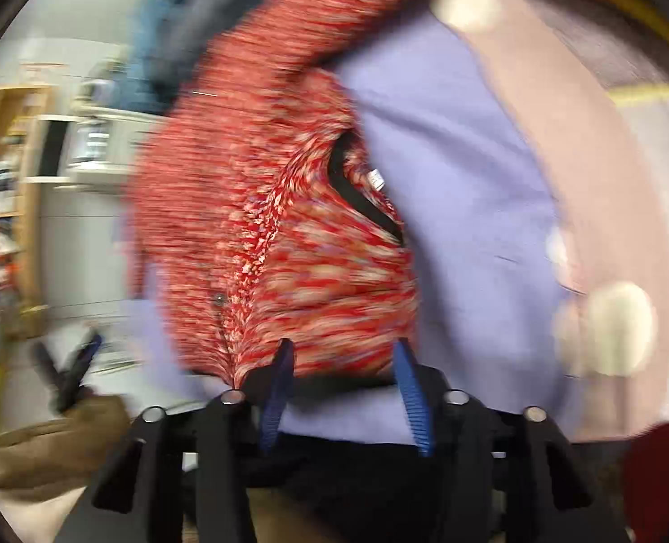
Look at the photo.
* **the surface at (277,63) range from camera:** 242 mm
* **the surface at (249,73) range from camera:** 268 mm
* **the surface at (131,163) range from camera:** 1058 mm
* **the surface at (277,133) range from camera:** 248 mm
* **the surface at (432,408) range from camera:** 74 mm
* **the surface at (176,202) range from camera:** 333 mm
